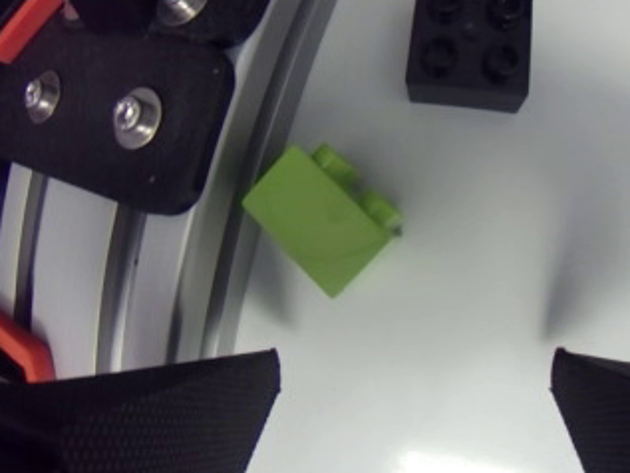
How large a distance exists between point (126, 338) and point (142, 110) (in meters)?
0.056

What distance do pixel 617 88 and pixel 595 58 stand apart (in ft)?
0.038

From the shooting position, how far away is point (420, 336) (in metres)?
0.126

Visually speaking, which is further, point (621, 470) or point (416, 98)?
point (416, 98)

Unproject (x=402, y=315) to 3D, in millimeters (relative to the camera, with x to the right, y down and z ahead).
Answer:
(25, 23, 127)

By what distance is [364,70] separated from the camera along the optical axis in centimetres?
13.0

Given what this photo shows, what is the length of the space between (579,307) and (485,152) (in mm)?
53

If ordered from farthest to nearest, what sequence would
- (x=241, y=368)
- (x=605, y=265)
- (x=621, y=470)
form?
(x=605, y=265) → (x=241, y=368) → (x=621, y=470)

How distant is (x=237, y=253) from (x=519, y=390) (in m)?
0.092

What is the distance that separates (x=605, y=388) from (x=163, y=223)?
0.101 metres

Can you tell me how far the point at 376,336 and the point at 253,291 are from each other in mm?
41

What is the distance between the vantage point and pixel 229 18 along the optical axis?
0.302ft

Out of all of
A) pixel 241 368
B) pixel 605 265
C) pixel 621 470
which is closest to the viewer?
pixel 621 470

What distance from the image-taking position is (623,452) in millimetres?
60

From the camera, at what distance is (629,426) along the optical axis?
0.193 feet

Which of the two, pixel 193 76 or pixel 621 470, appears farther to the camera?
pixel 193 76

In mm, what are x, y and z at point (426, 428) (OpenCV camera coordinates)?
(32, 59, 126)

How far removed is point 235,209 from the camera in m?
0.124

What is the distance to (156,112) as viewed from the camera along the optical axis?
0.096 m

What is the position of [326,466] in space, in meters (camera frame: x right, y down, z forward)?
(0.001, 0.074, 0.135)

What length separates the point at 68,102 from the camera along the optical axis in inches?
4.13

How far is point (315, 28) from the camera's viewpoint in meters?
0.127
